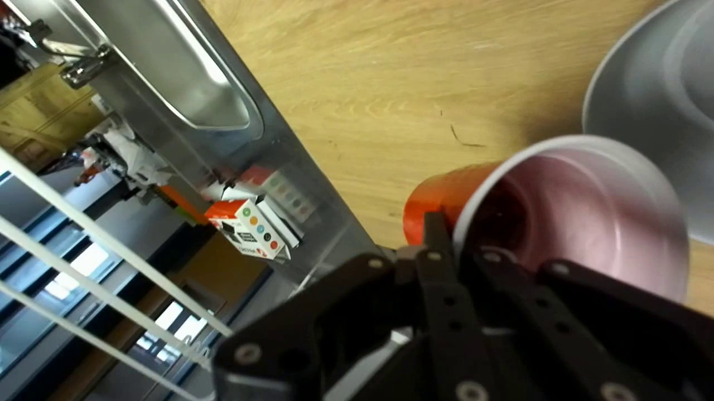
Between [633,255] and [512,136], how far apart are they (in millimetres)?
230

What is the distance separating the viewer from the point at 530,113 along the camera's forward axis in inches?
13.84

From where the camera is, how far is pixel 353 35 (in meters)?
0.395

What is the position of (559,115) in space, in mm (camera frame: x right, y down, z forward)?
(164, -71, 338)

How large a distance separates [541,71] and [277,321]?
0.300 m

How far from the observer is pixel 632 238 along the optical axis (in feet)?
0.558

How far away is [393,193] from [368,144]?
3.78 inches

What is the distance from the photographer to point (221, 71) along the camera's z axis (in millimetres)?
598

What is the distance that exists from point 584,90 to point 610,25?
52 millimetres

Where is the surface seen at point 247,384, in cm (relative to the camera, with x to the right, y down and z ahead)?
(-2.2, 3.6, 7.9)

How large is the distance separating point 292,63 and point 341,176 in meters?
0.202

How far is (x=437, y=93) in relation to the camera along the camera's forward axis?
0.393 meters

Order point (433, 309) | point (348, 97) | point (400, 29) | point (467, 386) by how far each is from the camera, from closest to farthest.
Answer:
point (467, 386) → point (433, 309) → point (400, 29) → point (348, 97)

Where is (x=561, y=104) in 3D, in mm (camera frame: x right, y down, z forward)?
(162, -78, 329)

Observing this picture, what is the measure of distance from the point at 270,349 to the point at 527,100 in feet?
1.059

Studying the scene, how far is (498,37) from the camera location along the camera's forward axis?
31.4 cm

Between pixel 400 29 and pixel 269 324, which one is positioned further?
pixel 400 29

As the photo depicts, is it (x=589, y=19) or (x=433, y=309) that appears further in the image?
(x=589, y=19)

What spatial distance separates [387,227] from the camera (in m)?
0.693

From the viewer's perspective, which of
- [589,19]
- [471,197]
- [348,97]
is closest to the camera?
[471,197]

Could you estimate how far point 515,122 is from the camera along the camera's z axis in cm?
36.8

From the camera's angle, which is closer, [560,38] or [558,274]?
[558,274]

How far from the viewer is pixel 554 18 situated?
0.281 meters
